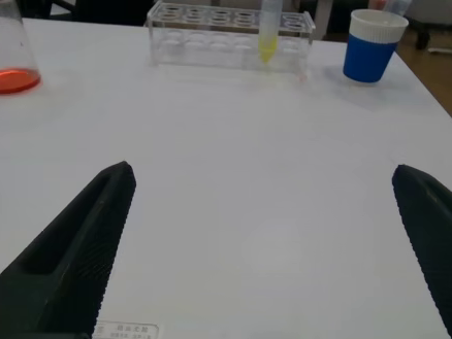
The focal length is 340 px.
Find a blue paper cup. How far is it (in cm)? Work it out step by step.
Position in the image: (378, 26)
Edges: (348, 43), (394, 49)
Size in the image = √((394 − 348)² + (49 − 43)²) = 46 px
Real size ≈ 6.3 cm
Depth = focal length × real size ÷ size in the image = 340 × 6.3 ÷ 46 = 46.6 cm
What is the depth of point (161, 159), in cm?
34.9
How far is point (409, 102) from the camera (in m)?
0.472
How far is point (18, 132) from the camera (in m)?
0.367
